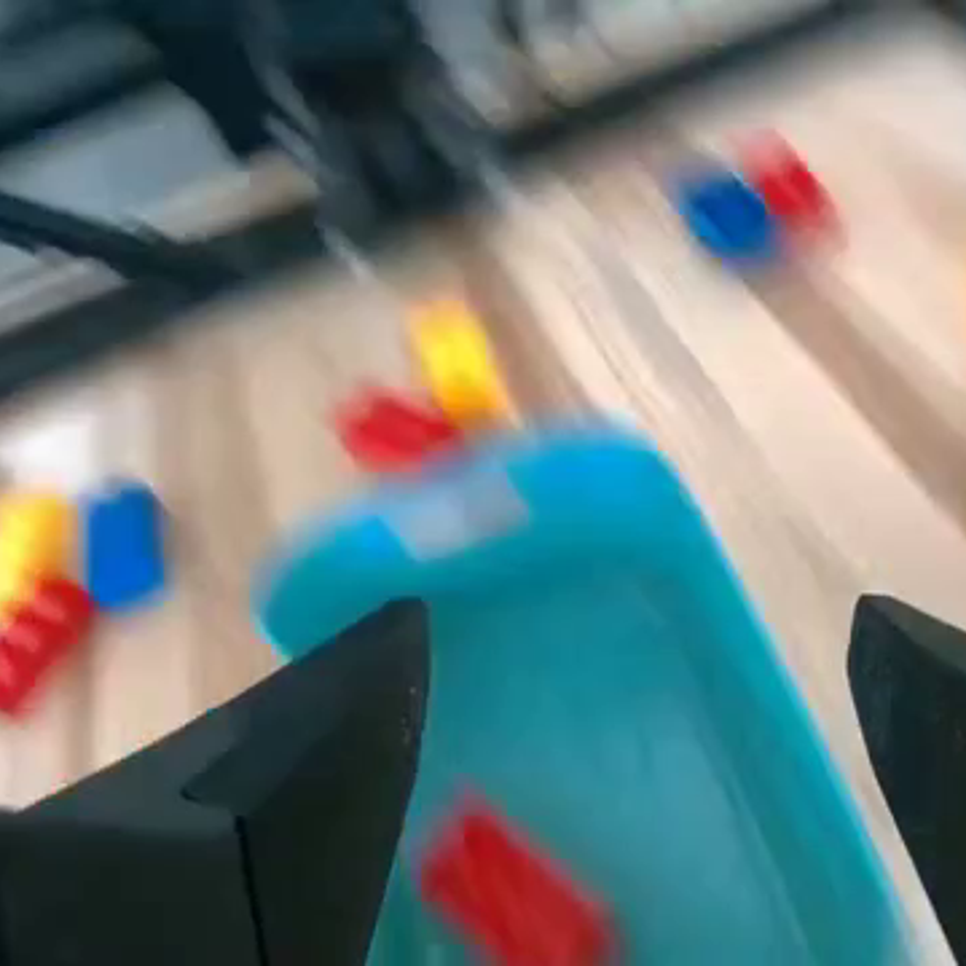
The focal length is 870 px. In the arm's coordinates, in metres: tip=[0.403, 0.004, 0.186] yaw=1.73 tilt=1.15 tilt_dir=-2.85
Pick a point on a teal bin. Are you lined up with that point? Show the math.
Teal bin: pixel (618, 720)
Going straight down, the gripper lands: below the image
Gap right in the image ≈ -0.046 m
Gap up in the image ≈ 0.090 m
Image right, in the arm's axes = (cos(yaw), sin(yaw)) = (cos(1.73), sin(1.73)) = (-0.159, 0.987)
Image up, in the arm's axes = (-sin(yaw), cos(yaw)) = (-0.987, -0.159)
Move = gap right · image right + gap up · image up = -0.046 · (-0.159, 0.987) + 0.090 · (-0.987, -0.159) = (-0.082, -0.060) m
Target = tip + move = (0.403, 0.004) + (-0.082, -0.060) = (0.321, -0.056) m
Length of the move = √((-0.082)² + (-0.060)²) = 0.102 m
Lined up (within 0.02 m)? 0.102 ≥ 0.02, so no
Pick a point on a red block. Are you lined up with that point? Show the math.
Red block: pixel (393, 427)
Going straight down, the gripper lands: below the image
Gap right in the image ≈ -0.142 m
Gap up in the image ≈ 0.245 m
Image right, in the arm's axes = (cos(yaw), sin(yaw)) = (cos(1.73), sin(1.73)) = (-0.159, 0.987)
Image up, in the arm's axes = (-sin(yaw), cos(yaw)) = (-0.987, -0.159)
Move = gap right · image right + gap up · image up = -0.142 · (-0.159, 0.987) + 0.245 · (-0.987, -0.159) = (-0.219, -0.179) m
Target = tip + move = (0.403, 0.004) + (-0.219, -0.179) = (0.184, -0.175) m
Length of the move = √((-0.219)² + (-0.179)²) = 0.283 m
Lined up (within 0.02 m)? 0.283 ≥ 0.02, so no
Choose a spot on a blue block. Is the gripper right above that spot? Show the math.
Blue block: pixel (124, 511)
Going straight down, the gripper lands: below the image
Gap right in the image ≈ -0.280 m
Gap up in the image ≈ 0.222 m
Image right, in the arm's axes = (cos(yaw), sin(yaw)) = (cos(1.73), sin(1.73)) = (-0.159, 0.987)
Image up, in the arm's axes = (-sin(yaw), cos(yaw)) = (-0.987, -0.159)
Move = gap right · image right + gap up · image up = -0.280 · (-0.159, 0.987) + 0.222 · (-0.987, -0.159) = (-0.175, -0.312) m
Target = tip + move = (0.403, 0.004) + (-0.175, -0.312) = (0.228, -0.308) m
Length of the move = √((-0.175)² + (-0.312)²) = 0.358 m
Lined up (within 0.02 m)? 0.358 ≥ 0.02, so no
